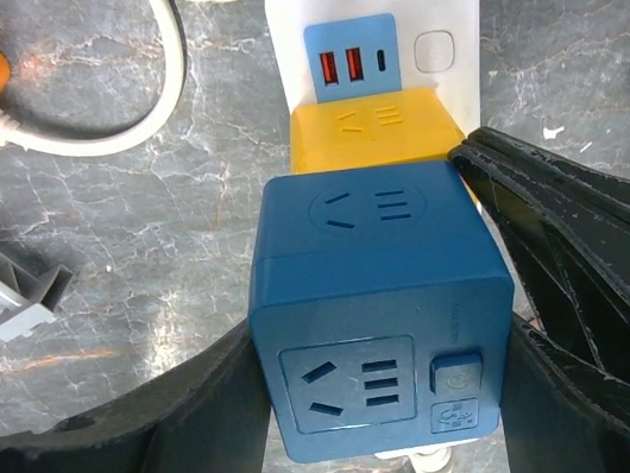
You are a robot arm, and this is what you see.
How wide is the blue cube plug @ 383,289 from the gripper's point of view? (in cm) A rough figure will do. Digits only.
6
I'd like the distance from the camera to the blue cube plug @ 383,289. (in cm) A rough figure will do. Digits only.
11
